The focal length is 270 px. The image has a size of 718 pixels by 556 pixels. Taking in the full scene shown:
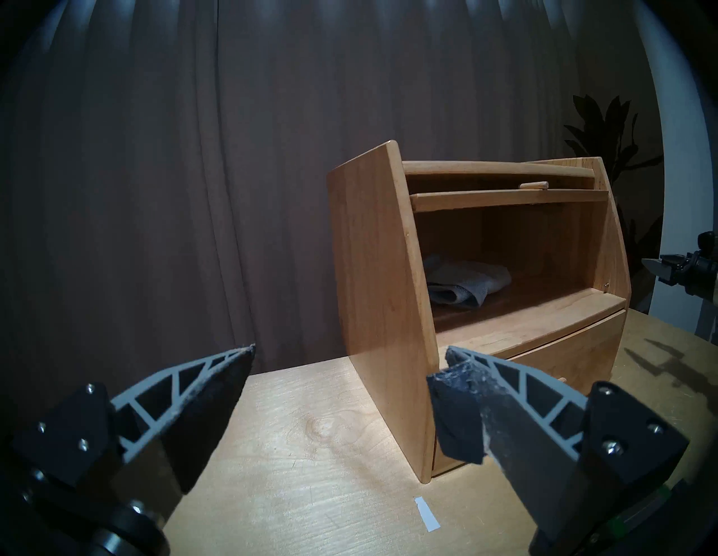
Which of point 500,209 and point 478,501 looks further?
point 500,209

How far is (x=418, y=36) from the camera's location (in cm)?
99.6

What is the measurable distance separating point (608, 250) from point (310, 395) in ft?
1.886

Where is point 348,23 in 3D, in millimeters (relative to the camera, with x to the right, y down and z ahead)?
(-28, -1001, 930)

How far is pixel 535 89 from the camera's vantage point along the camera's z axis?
1159 millimetres

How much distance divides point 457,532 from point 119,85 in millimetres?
1432

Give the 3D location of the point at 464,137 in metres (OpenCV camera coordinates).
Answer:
(0.478, -0.609, 1.130)

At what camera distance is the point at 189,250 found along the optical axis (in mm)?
936

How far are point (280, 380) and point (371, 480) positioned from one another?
0.904 ft

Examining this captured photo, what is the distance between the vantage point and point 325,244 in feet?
3.561

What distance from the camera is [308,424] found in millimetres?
421

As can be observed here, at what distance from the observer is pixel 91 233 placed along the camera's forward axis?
82.6 cm

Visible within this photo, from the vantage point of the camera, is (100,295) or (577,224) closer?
(577,224)

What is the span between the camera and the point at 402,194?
26.7 cm

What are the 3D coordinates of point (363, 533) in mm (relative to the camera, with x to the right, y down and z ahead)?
(9, 282, 255)

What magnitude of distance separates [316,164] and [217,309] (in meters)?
0.668

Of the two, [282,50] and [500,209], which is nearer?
[500,209]

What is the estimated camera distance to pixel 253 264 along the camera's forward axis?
3.329 ft

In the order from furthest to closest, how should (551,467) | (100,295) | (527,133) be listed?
(527,133)
(100,295)
(551,467)

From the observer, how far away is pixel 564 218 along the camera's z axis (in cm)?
46.2

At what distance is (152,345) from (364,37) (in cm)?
147.1

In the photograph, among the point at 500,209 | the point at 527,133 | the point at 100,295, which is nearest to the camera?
the point at 500,209

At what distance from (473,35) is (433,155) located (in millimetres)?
617
